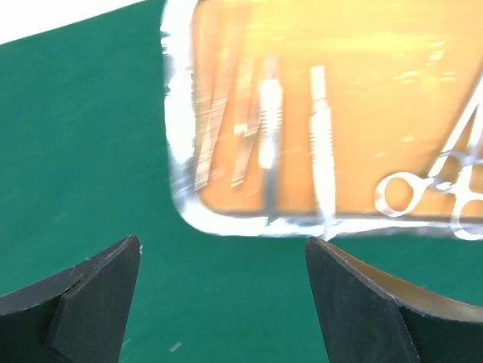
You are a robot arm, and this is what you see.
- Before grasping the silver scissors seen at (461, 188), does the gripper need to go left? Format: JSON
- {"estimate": false}
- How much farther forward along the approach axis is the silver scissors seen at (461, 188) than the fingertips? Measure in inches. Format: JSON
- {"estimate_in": 2.9}
